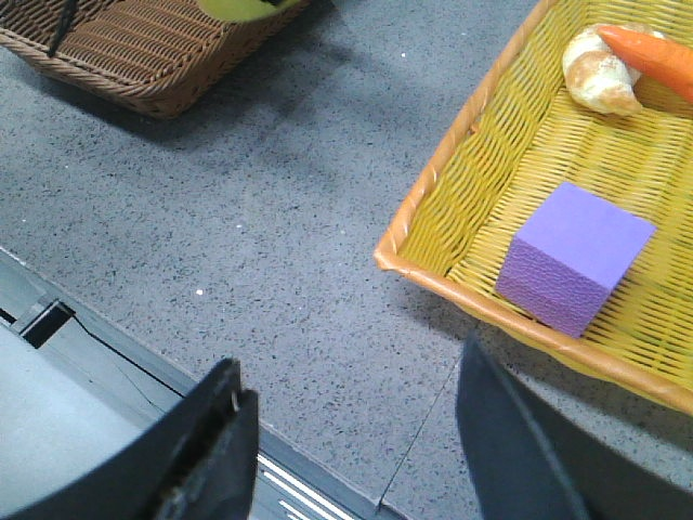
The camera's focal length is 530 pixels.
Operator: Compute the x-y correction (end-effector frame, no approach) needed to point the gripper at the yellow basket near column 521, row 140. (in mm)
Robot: Right: 138mm and up: 0mm
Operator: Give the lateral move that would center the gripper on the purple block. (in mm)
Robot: Right: 130mm
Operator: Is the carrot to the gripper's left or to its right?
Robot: Right
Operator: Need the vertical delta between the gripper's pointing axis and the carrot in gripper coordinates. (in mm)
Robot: Up: 61mm
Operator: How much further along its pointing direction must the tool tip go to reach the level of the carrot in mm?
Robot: Approx. 339mm
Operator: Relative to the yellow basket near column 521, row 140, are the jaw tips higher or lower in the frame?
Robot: Lower
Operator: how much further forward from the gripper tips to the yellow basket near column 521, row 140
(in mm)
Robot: Approx. 339mm
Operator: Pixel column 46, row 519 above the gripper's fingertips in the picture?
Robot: No
